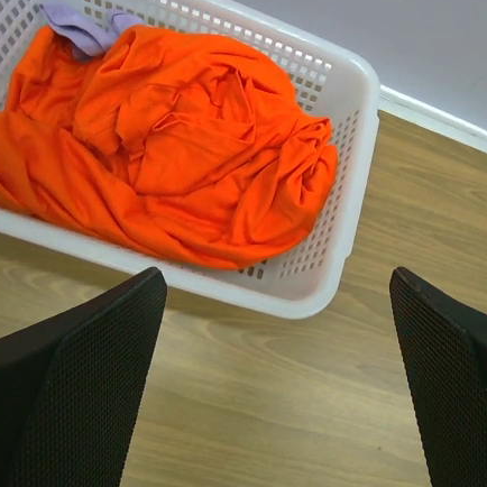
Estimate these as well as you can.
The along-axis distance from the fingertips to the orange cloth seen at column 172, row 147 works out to 22.0 centimetres.
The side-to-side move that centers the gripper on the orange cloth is 10.1 centimetres left.
